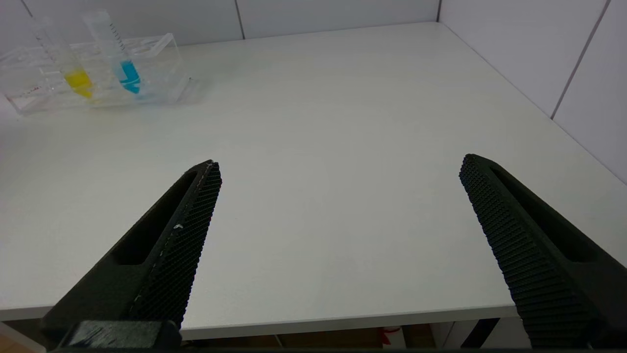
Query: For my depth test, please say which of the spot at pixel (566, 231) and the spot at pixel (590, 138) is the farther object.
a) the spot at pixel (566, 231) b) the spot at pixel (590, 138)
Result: b
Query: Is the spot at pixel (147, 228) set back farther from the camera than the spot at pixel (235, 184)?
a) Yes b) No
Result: b
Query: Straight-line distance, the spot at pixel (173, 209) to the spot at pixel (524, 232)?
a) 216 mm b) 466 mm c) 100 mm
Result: c
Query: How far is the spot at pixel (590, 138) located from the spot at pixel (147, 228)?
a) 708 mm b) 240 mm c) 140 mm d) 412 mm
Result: d
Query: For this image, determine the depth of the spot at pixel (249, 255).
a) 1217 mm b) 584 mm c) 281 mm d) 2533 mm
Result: c
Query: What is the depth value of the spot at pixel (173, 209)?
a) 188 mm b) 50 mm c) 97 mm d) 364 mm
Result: c
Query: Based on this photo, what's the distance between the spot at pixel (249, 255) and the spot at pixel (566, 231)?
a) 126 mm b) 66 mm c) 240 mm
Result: c
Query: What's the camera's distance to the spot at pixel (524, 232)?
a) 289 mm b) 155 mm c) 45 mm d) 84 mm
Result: d
